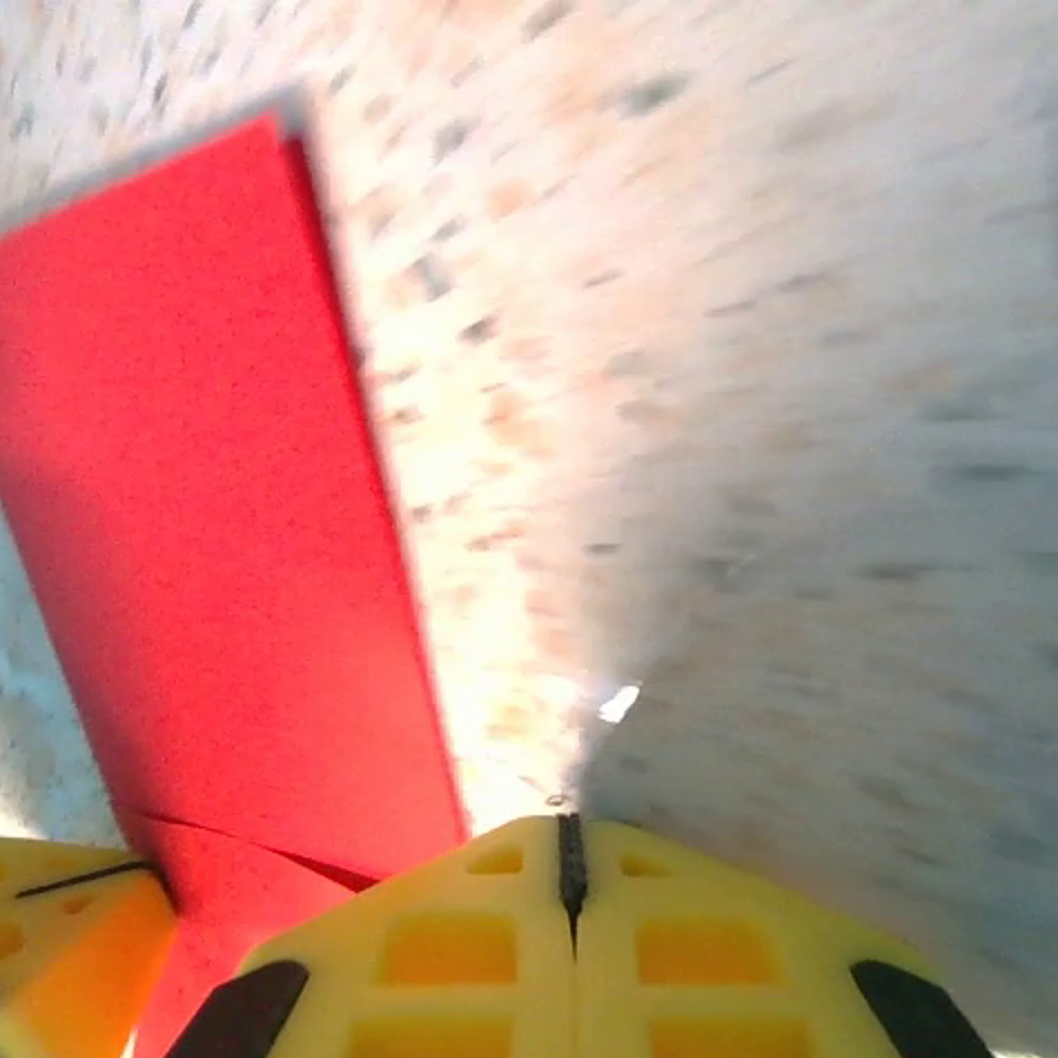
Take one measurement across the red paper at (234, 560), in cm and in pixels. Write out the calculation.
True size: about 9.5 cm
Endpoints: (102, 194), (346, 868)
Size in the image = sqrt((346 - 102)^2 + (868 - 194)^2) = 717 px
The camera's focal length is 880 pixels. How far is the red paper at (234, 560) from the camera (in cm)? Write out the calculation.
Depth = focal length * true size / size in the image = 880 * 9.5 / 717 = 11.7 cm
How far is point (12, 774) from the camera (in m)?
0.20
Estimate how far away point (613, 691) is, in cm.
8.8
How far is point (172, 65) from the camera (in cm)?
9.7
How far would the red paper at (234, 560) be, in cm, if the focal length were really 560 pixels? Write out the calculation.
Depth = focal length * true size / size in the image = 560 * 9.5 / 717 = 7.4 cm
